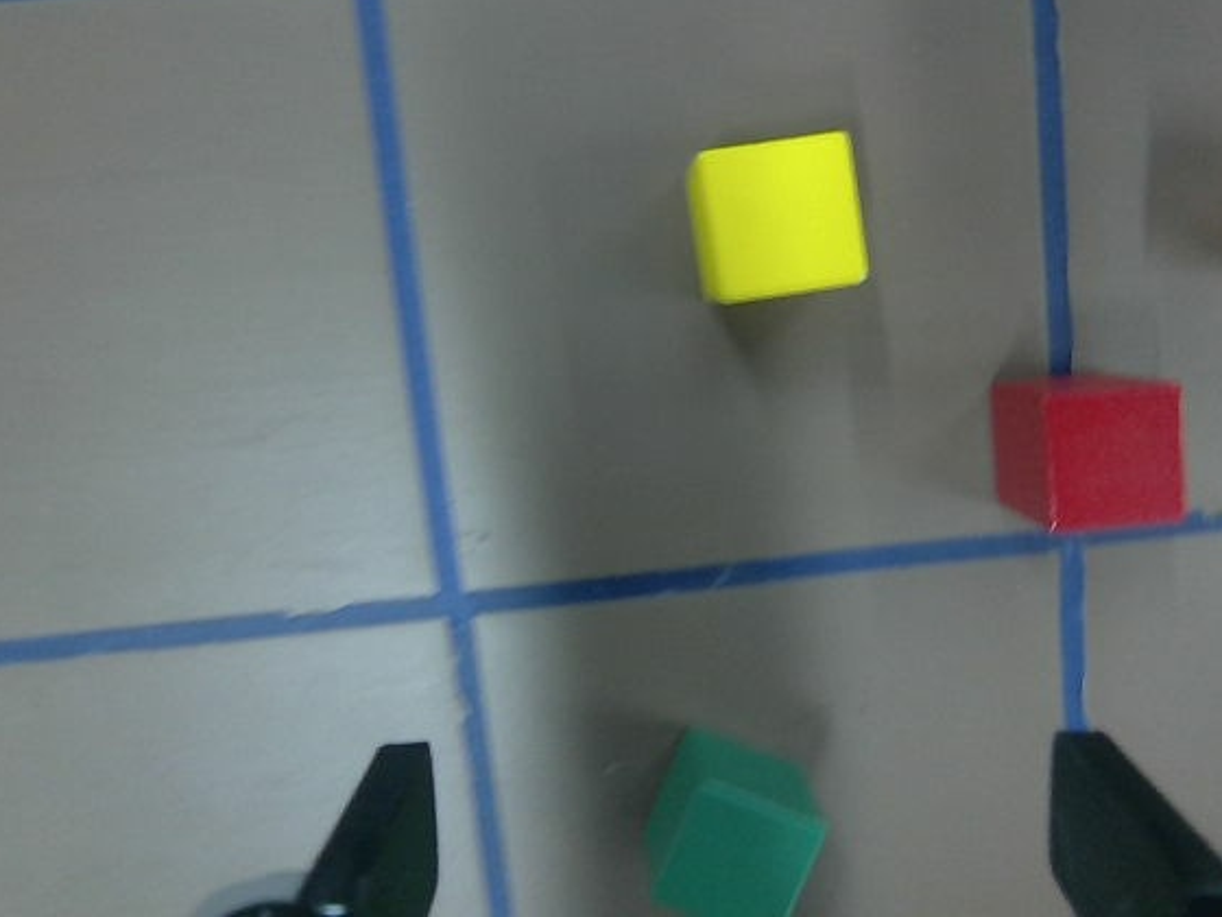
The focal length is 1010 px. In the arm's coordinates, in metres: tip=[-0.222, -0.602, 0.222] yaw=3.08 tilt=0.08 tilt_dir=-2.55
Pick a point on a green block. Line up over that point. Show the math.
Green block: pixel (734, 835)
Spot straight below the gripper: (653, 510)
Offset right in the image ~ 0.024 m
Offset up in the image ~ -0.107 m
Image right, in the arm's axes = (cos(yaw), sin(yaw)) = (cos(3.08), sin(3.08)) = (-0.998, 0.062)
Image up, in the arm's axes = (-sin(yaw), cos(yaw)) = (-0.062, -0.998)
Move = offset right * image right + offset up * image up = 0.024 * (-0.998, 0.062) + (-0.107) * (-0.062, -0.998) = (-0.017, 0.108) m
New position = tip + move = (-0.222, -0.602) + (-0.017, 0.108) = (-0.239, -0.494) m
Length of the move = sqrt((-0.017)**2 + 0.108**2) = 0.109 m
Already lined up (within 0.02 m)? 0.109 >= 0.02, so no
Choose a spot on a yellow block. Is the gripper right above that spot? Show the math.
Yellow block: pixel (773, 206)
Spot straight below the gripper: (653, 510)
Offset right in the image ~ 0.037 m
Offset up in the image ~ 0.109 m
Image right, in the arm's axes = (cos(yaw), sin(yaw)) = (cos(3.08), sin(3.08)) = (-0.998, 0.062)
Image up, in the arm's axes = (-sin(yaw), cos(yaw)) = (-0.062, -0.998)
Move = offset right * image right + offset up * image up = 0.037 * (-0.998, 0.062) + 0.109 * (-0.062, -0.998) = (-0.044, -0.106) m
New position = tip + move = (-0.222, -0.602) + (-0.044, -0.106) = (-0.266, -0.708) m
Length of the move = sqrt((-0.044)**2 + (-0.106)**2) = 0.115 m
Lined up (within 0.02 m)? 0.115 >= 0.02, so no
